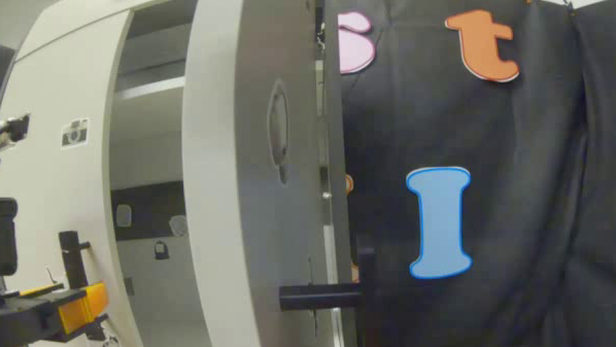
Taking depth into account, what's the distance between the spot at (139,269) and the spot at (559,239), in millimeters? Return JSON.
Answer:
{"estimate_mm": 661}
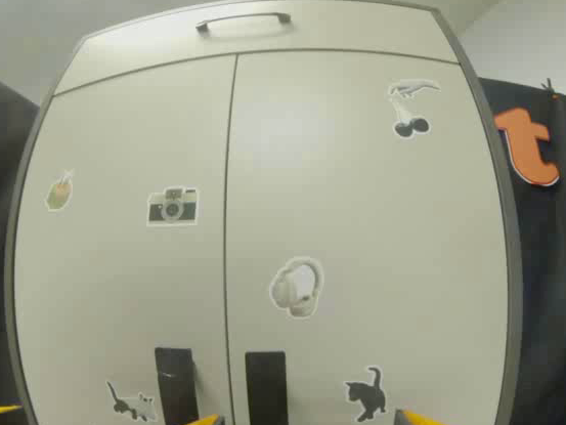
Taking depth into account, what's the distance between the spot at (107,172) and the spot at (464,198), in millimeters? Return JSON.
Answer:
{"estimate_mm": 353}
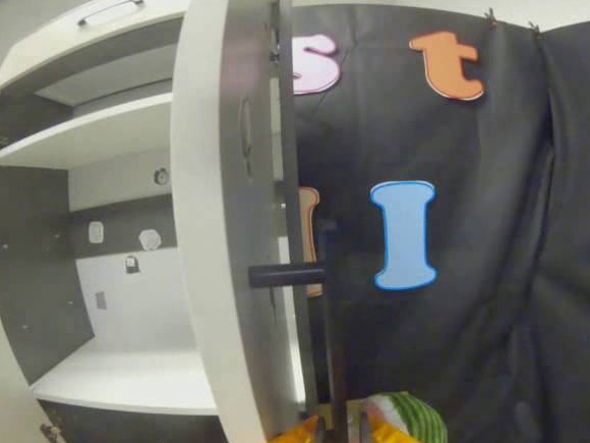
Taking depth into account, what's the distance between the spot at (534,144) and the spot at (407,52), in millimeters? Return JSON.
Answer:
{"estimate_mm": 283}
